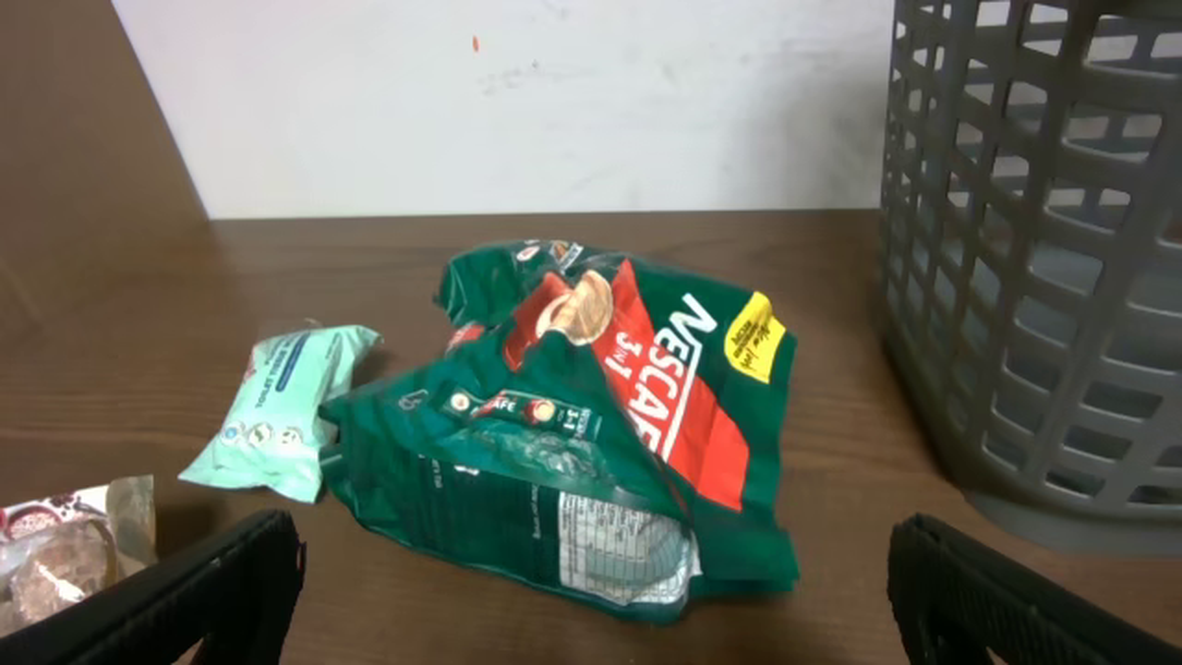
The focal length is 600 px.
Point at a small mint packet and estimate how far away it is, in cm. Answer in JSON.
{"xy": [261, 453], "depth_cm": 32.6}
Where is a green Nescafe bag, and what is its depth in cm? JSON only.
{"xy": [560, 460], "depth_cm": 23.3}
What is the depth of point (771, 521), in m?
0.270
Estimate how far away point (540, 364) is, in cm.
26.2
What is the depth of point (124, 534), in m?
0.268
